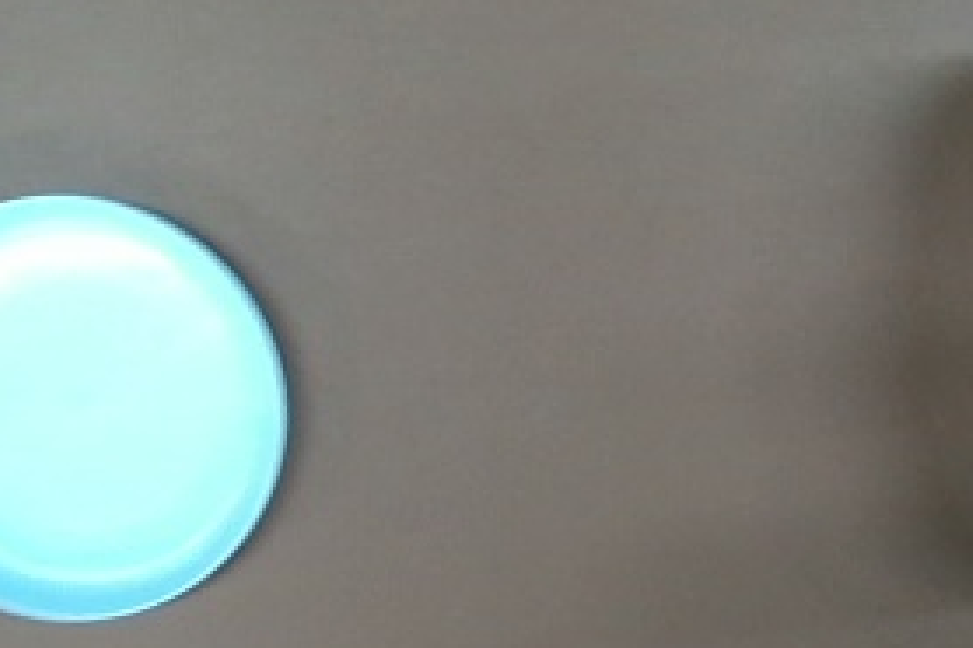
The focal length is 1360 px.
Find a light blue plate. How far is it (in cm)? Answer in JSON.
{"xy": [68, 394], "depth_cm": 59.5}
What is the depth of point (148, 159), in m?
0.588
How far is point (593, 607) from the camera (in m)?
0.638
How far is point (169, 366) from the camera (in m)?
0.596
